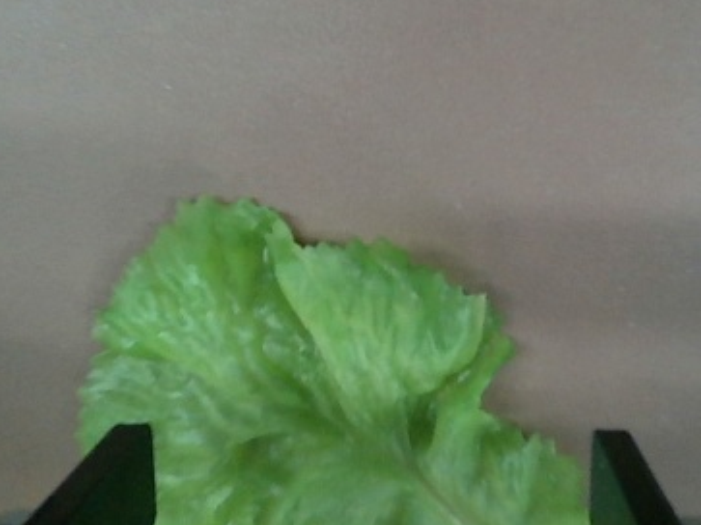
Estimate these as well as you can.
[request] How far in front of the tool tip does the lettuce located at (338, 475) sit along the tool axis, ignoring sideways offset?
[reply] approx. 5.1 cm
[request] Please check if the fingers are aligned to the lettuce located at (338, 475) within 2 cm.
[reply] no
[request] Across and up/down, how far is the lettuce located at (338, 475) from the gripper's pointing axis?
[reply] left 1.4 cm / down 3.4 cm
